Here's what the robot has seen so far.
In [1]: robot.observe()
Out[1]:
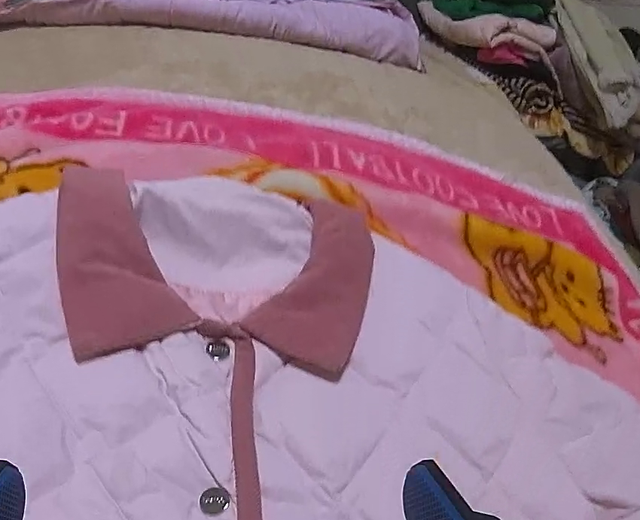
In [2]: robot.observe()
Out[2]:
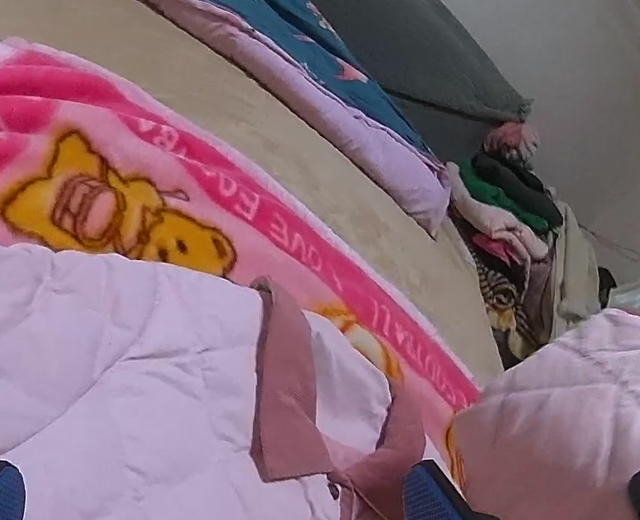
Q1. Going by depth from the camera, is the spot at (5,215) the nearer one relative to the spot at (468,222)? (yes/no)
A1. Yes.

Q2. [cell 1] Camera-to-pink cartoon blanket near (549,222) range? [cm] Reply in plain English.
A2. The depth is 60.9 centimeters.

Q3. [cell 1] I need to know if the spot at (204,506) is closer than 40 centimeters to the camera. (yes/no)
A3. Yes.

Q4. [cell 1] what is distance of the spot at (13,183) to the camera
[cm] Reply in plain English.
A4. It's about 35.5 centimeters away.

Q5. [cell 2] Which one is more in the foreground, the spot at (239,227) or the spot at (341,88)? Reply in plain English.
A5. The nearer one is the spot at (239,227).

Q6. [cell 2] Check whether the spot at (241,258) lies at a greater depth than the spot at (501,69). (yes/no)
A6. No.

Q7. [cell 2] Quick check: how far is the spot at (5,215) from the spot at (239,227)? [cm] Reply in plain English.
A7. Roughly 25.6 centimeters.

